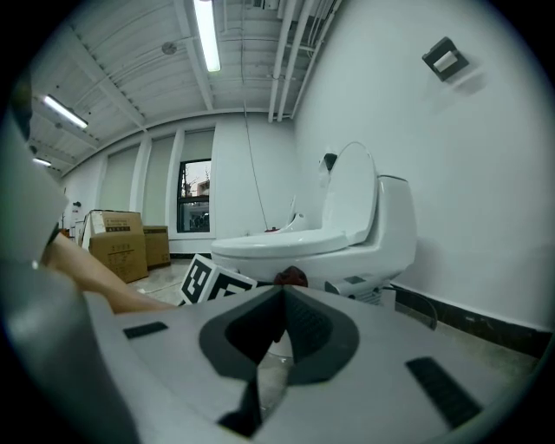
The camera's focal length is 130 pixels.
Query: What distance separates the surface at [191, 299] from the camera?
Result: Depth: 0.132 metres.
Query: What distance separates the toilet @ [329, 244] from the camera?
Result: Depth: 0.316 metres.
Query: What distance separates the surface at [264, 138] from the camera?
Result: Depth: 2.245 metres.
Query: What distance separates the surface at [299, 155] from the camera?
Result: Depth: 2.122 metres.
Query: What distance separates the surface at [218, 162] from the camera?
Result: Depth: 2.115 metres.
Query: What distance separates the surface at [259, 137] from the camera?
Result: Depth: 2.235 metres.
